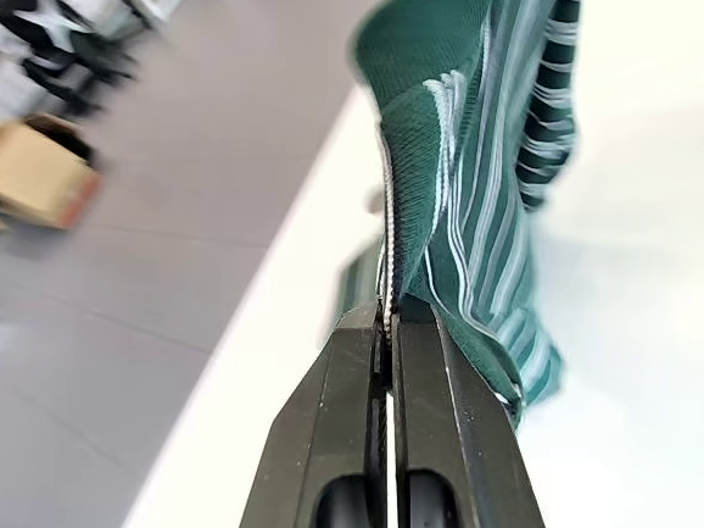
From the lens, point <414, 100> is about 9 cm away.
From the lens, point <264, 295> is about 51 cm away.
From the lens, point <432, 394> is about 6 cm away.
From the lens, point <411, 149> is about 9 cm away.
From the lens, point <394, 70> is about 10 cm away.
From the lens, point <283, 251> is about 53 cm away.
